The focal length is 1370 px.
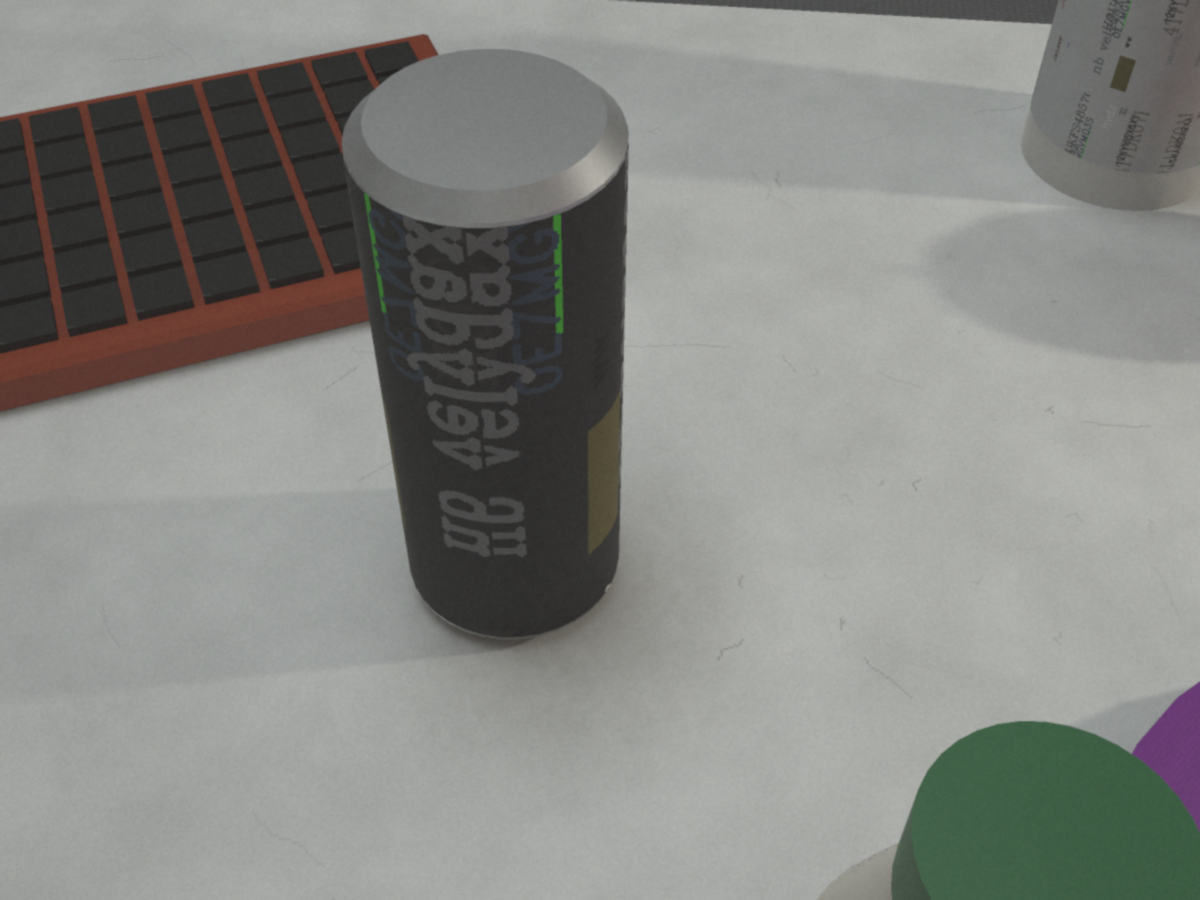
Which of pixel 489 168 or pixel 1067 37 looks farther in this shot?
pixel 1067 37

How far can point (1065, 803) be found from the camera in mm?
143

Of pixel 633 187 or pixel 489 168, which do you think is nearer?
pixel 489 168

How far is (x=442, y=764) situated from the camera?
311 millimetres

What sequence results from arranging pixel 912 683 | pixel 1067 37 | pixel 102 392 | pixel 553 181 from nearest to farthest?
pixel 553 181 < pixel 912 683 < pixel 102 392 < pixel 1067 37

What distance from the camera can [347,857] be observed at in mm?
296

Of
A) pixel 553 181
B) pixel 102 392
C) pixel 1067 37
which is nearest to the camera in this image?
pixel 553 181

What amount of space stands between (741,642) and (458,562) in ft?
0.242

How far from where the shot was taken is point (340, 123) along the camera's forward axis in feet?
1.477

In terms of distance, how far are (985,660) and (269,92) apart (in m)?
0.298

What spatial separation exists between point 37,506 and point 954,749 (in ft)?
0.935

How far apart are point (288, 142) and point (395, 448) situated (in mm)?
184

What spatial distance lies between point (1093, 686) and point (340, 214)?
252 mm

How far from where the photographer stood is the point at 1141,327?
0.410 meters

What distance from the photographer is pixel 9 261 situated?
1.327 feet

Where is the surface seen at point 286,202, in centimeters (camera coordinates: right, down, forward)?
(-9.7, -7.6, 42.2)

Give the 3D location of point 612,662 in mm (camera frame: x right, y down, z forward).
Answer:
(3, 51, 330)

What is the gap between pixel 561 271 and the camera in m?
0.249

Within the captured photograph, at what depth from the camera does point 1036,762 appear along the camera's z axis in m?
0.146

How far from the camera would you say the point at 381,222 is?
0.244 m

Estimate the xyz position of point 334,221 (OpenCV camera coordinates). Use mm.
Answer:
(-81, -69, 416)

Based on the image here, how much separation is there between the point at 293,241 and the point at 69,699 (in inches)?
6.02

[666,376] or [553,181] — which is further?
[666,376]
